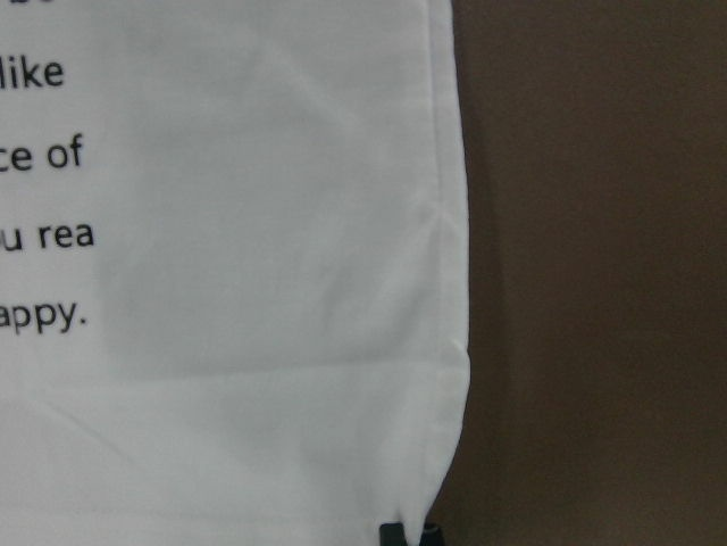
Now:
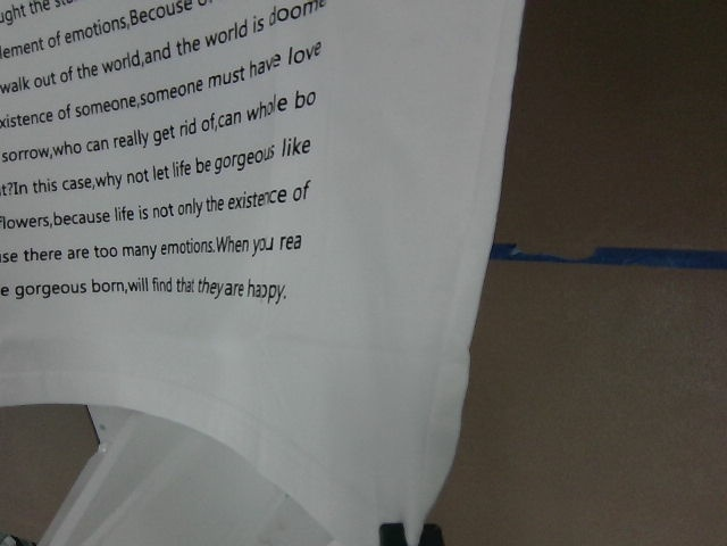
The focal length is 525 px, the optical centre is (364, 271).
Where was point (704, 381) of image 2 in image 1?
out of view
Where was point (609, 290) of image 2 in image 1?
out of view
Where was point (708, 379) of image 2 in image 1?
out of view
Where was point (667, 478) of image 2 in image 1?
out of view
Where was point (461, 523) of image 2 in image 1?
out of view
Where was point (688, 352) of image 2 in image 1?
out of view
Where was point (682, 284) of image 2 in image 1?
out of view
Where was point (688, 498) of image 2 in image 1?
out of view
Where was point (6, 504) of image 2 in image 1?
out of view
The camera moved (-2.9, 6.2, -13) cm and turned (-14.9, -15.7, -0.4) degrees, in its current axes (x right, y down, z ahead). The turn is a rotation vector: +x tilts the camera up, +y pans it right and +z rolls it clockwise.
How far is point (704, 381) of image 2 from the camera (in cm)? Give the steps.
Match in image 1: out of view, so can't triangulate
Estimated depth ≈ 28.6 cm
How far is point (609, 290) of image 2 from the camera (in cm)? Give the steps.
Match in image 1: out of view, so can't triangulate
Estimated depth ≈ 28.7 cm
